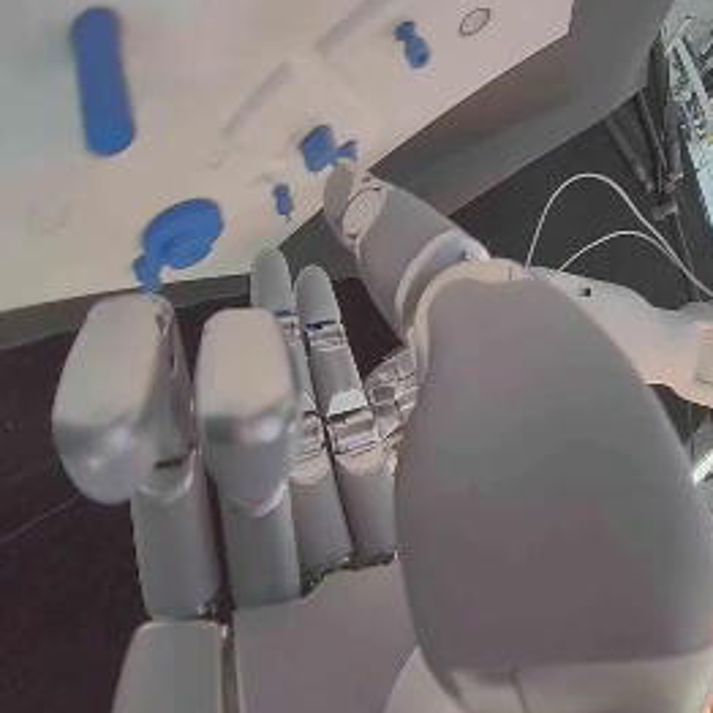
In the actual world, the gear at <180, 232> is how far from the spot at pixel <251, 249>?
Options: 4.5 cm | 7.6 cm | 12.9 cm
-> 12.9 cm
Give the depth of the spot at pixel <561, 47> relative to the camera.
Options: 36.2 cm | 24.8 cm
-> 24.8 cm
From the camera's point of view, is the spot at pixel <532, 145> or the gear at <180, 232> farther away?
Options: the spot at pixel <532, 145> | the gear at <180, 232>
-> the spot at pixel <532, 145>
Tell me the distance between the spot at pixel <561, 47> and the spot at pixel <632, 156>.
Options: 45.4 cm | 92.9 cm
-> 45.4 cm
